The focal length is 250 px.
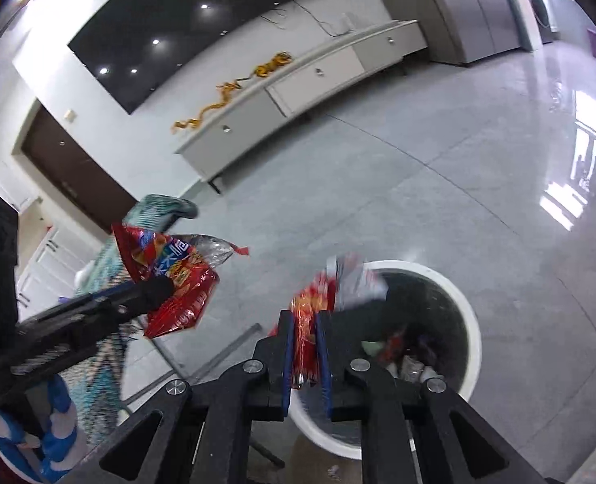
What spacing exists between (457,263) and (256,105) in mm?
1292

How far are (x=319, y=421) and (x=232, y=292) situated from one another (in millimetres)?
697

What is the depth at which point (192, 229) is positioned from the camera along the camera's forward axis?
1.453 metres

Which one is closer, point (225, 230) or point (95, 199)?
point (225, 230)

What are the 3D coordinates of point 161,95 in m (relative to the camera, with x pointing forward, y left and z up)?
(1.245, 0.899, 0.980)

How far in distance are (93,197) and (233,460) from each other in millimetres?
2990

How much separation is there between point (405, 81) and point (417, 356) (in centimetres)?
160.0

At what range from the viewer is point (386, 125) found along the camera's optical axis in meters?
1.034

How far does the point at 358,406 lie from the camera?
0.197 ft

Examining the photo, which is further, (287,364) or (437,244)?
(437,244)

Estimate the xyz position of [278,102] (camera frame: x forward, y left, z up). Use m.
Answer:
(1.296, 0.116, 0.823)

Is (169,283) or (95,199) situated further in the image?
(95,199)

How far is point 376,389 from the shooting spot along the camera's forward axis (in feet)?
0.200

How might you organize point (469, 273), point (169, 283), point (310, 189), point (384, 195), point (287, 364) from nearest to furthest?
point (287, 364) → point (169, 283) → point (469, 273) → point (384, 195) → point (310, 189)

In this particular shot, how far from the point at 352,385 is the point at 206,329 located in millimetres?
895

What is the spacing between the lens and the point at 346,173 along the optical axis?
95.8cm

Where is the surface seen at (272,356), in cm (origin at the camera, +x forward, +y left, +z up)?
(8.3, 0.9, -4.1)

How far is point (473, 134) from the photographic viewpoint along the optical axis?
719 mm

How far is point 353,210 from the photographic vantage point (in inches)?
31.88

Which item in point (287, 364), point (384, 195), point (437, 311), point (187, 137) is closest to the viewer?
point (287, 364)

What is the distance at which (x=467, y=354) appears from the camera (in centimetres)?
20.0

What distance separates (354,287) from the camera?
138 millimetres

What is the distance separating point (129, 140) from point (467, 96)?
2.085 metres
